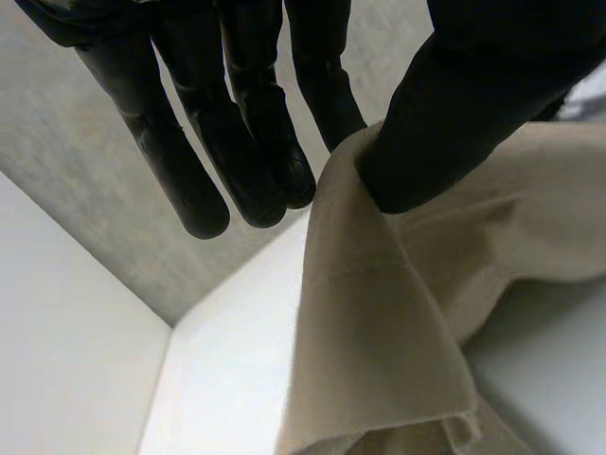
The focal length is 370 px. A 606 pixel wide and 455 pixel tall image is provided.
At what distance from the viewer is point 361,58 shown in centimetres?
78.2

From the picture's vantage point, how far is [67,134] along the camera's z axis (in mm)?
710

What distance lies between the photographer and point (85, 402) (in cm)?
53.0

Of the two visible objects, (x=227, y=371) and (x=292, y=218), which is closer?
(x=227, y=371)

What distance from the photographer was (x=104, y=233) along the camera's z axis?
767 millimetres

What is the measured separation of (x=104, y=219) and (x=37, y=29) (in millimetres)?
358

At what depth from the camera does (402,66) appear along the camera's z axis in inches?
31.61

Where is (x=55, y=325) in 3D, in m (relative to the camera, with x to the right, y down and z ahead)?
(-0.388, 0.148, 0.576)

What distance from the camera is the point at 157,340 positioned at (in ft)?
2.452

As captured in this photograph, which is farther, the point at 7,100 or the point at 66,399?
the point at 7,100

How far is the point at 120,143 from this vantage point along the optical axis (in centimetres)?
73.2

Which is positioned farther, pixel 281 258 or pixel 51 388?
pixel 281 258

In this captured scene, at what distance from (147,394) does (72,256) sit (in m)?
0.306

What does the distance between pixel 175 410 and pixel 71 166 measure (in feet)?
1.659

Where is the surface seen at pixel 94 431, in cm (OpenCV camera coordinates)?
(-29.1, 27.9, 51.1)

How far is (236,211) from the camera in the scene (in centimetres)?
80.7

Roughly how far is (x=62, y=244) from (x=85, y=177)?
0.451 ft
